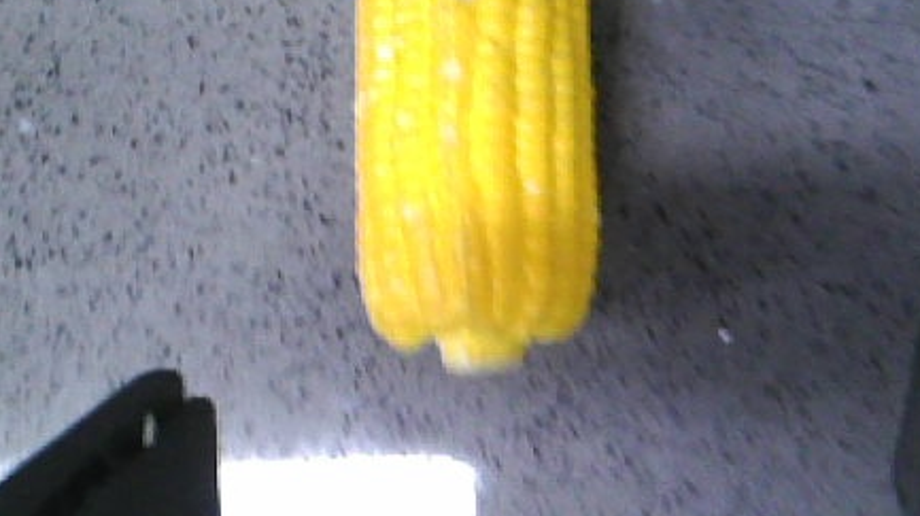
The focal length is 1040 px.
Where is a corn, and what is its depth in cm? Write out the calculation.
Position in the image: (474, 28)
Edges: (355, 20), (589, 20)
Apparent span = 589 - 355 = 234 px
Real span: about 4.9 cm
Distance from the camera = focal length * real span / apparent span = 1040 * 4.9 / 234 = 21.8 cm
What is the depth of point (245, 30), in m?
0.254
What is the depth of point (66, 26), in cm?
25.3
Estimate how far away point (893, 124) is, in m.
0.254
